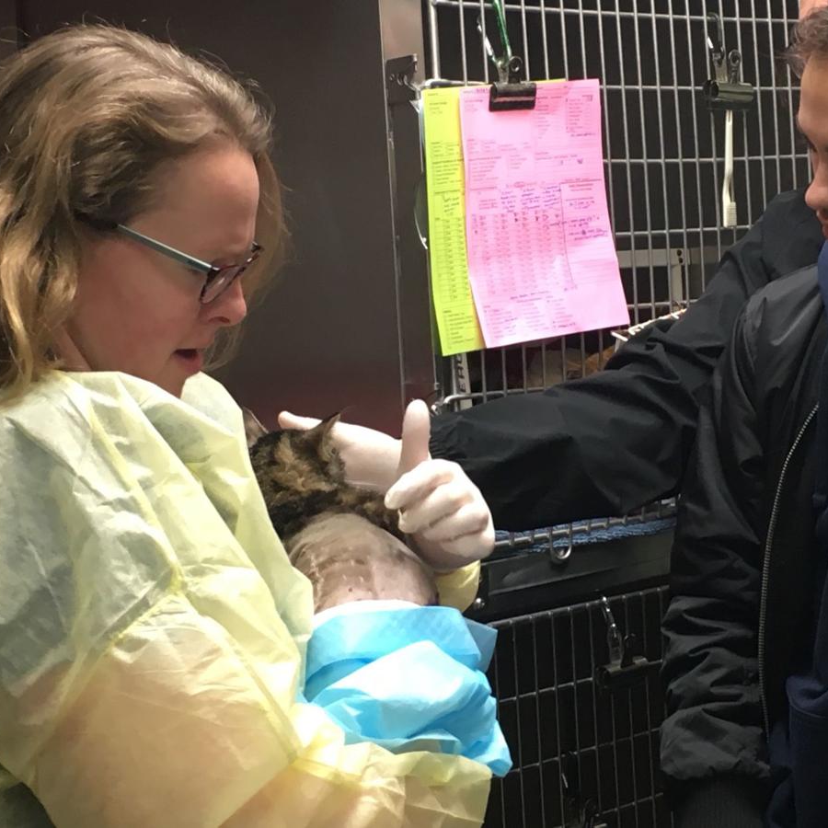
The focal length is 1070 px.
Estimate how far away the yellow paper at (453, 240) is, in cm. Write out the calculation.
Endpoints: (437, 87), (460, 354)
Actual size ≈ 32.2 cm
Apparent size = √((460 - 437)² + (354 - 87)²) = 268 px
Distance = focal length × actual size / apparent size = 1070 × 32.2 / 268 = 128.6 cm
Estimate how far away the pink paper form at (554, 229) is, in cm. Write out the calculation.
Endpoints: (541, 82), (572, 334)
Actual size ≈ 32.8 cm
Apparent size = √((572 - 541)² + (334 - 82)²) = 254 px
Distance = focal length × actual size / apparent size = 1070 × 32.8 / 254 = 138.2 cm
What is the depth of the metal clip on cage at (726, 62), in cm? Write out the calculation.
Endpoints: (717, 13), (714, 110)
Actual size ≈ 14.1 cm
Apparent size = √((717 - 714)² + (110 - 13)²) = 97 px
Distance = focal length × actual size / apparent size = 1070 × 14.1 / 97 = 155.5 cm
